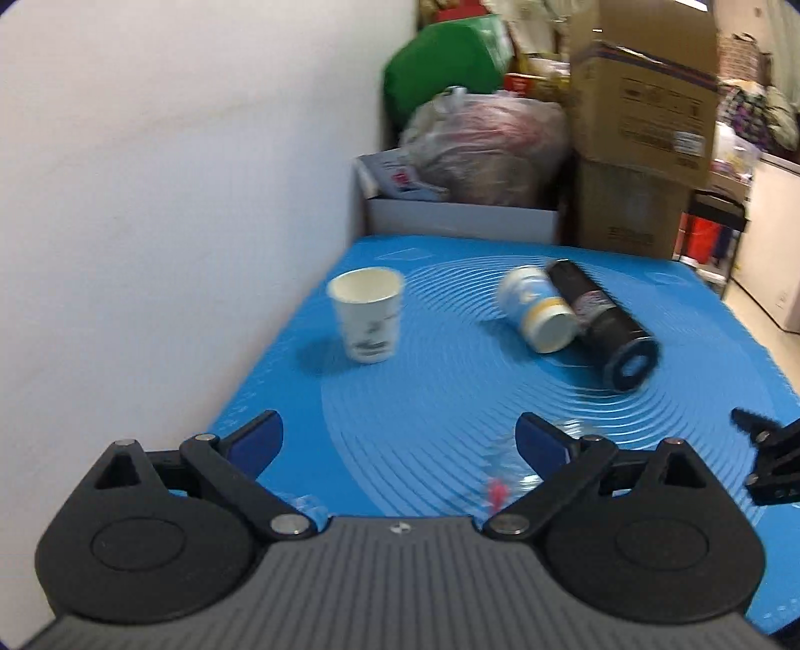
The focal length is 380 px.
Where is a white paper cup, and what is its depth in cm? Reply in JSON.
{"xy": [369, 314], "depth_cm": 34.5}
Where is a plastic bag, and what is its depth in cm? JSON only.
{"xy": [490, 140], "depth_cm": 66.4}
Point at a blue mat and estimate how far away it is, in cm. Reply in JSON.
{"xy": [425, 410], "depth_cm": 32.4}
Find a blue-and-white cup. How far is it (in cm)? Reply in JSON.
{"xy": [538, 308], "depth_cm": 36.5}
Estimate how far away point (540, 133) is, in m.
0.663
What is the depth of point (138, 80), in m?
0.186
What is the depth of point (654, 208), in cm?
61.8
